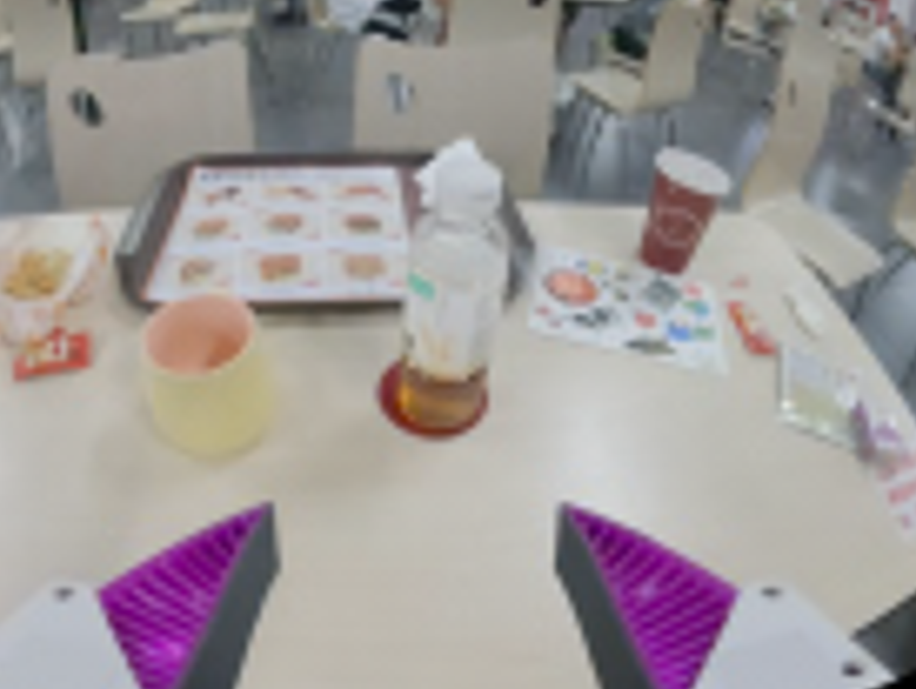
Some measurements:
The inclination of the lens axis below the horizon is 44 degrees.
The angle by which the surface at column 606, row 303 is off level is 1 degree.
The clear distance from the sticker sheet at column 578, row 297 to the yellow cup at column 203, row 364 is 26 centimetres.
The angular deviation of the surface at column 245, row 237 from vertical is 90 degrees.
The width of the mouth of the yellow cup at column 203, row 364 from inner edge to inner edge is 8 centimetres.
